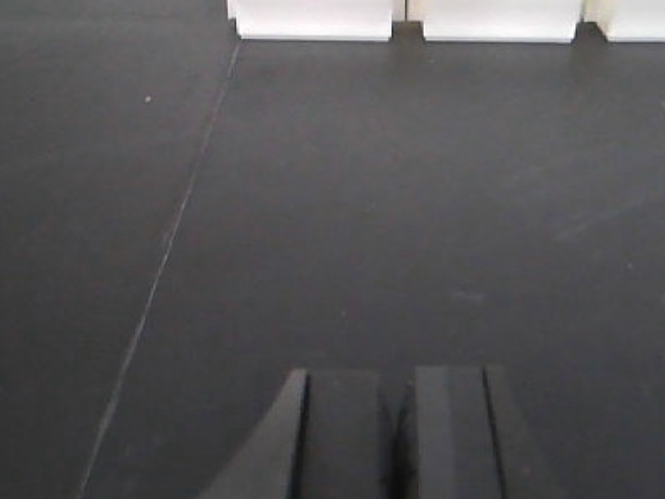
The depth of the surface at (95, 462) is 316 millimeters.
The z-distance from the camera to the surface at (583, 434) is 322 millimeters.
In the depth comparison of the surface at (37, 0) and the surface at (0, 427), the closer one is the surface at (0, 427).
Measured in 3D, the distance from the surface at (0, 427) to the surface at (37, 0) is 556 millimeters.
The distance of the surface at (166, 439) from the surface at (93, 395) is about 41 millimeters.
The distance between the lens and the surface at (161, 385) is 350 millimeters.
